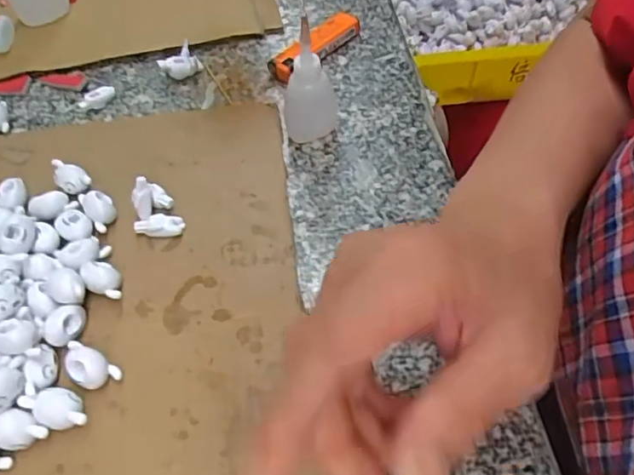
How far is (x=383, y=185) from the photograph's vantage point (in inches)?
14.04

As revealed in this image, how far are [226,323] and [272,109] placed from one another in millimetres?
164

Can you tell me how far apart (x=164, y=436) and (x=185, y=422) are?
0.011 metres

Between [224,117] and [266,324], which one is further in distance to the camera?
[224,117]

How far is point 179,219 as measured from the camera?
338 mm

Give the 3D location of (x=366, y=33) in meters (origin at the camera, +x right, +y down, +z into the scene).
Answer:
(0.039, -0.163, 0.437)

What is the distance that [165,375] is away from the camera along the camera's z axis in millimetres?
290

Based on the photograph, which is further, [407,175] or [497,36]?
[497,36]

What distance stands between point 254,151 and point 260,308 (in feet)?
0.378

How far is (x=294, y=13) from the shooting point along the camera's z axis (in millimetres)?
457

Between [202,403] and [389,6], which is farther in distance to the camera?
[389,6]

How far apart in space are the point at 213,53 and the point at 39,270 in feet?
0.720

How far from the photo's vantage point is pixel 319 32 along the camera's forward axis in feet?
1.381

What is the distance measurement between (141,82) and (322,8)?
0.161 metres

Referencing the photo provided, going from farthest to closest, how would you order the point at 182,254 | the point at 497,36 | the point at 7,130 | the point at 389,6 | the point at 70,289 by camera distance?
the point at 497,36, the point at 389,6, the point at 7,130, the point at 182,254, the point at 70,289

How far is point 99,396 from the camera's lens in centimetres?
28.3

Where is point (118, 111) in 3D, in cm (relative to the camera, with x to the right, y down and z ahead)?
(-14.8, -9.5, 40.3)

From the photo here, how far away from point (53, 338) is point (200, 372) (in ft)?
0.264

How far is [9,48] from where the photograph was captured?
436 millimetres

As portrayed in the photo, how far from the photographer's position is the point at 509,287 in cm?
18.6

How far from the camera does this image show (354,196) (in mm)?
353

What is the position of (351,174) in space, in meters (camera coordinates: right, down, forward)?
(0.022, -0.041, 0.362)

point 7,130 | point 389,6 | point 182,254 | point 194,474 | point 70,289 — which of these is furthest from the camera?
point 389,6
